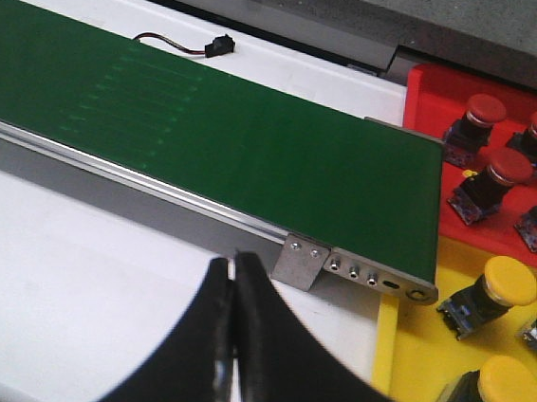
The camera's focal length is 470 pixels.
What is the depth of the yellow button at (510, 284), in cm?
35.5
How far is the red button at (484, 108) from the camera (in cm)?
45.7
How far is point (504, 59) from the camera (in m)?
0.52
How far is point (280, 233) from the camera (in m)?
0.35
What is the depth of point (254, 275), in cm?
10.0
